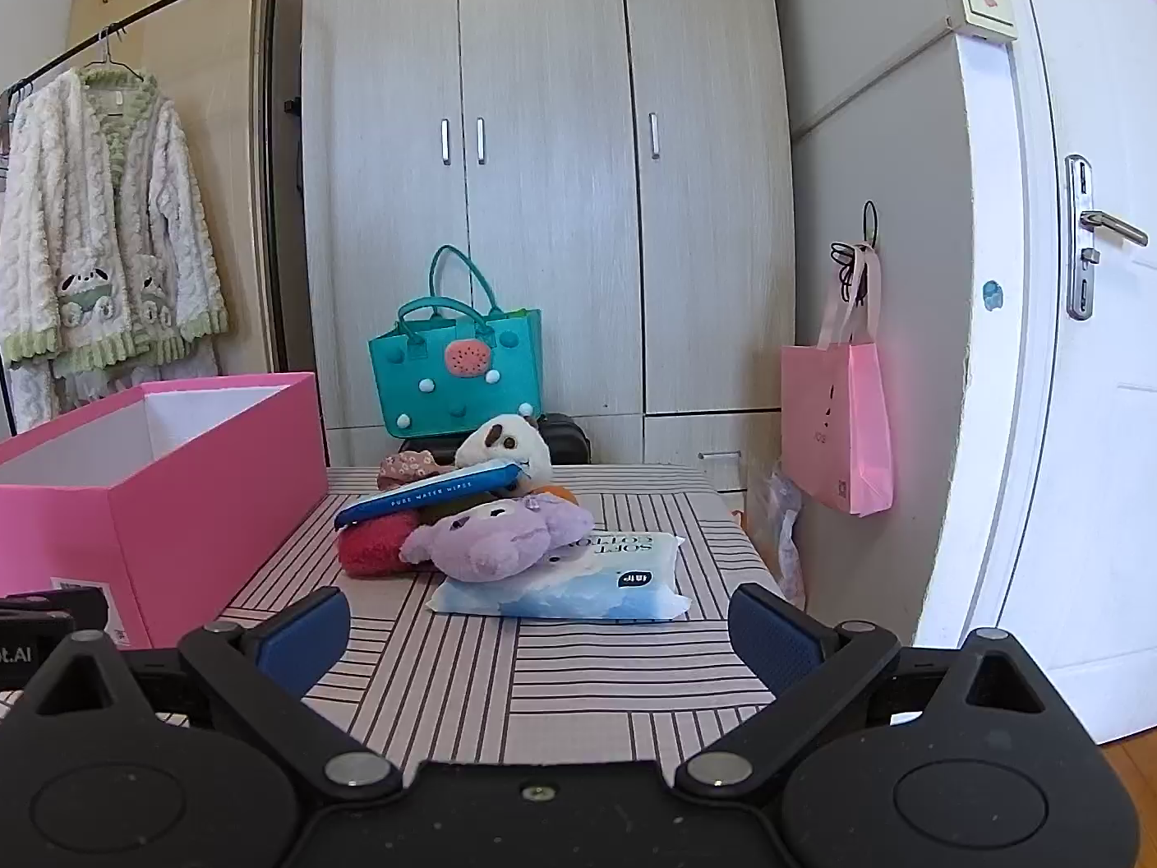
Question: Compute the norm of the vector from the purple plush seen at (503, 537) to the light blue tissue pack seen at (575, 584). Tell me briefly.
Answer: Close to 5.2 centimetres.

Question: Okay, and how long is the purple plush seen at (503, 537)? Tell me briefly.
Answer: About 9.6 centimetres, I think.

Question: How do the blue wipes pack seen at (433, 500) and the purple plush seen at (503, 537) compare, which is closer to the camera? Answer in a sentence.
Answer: The purple plush is closer.

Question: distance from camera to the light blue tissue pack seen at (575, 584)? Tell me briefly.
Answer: Looks like 33.4 centimetres.

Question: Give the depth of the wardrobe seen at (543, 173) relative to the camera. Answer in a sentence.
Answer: I'd estimate 116.0 centimetres.

